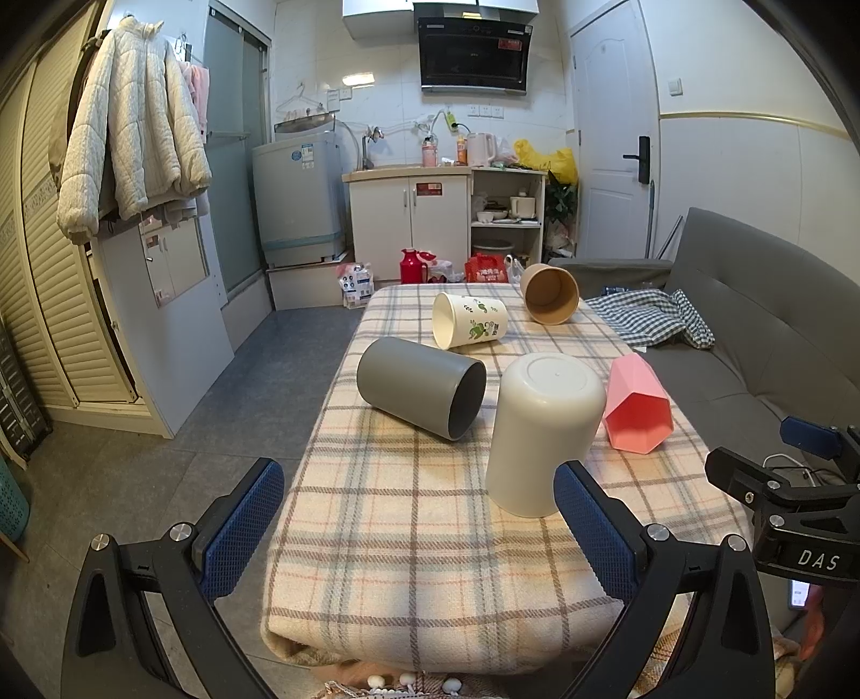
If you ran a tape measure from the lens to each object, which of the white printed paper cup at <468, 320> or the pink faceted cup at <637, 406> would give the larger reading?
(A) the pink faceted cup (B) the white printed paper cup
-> B
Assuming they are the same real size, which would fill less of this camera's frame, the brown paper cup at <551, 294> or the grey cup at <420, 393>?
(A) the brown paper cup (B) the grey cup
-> A
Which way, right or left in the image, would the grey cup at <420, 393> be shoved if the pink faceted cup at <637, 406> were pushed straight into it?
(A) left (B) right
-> A
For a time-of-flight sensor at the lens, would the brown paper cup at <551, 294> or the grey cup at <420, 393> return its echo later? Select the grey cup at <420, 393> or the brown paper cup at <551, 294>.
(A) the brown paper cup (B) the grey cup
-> A
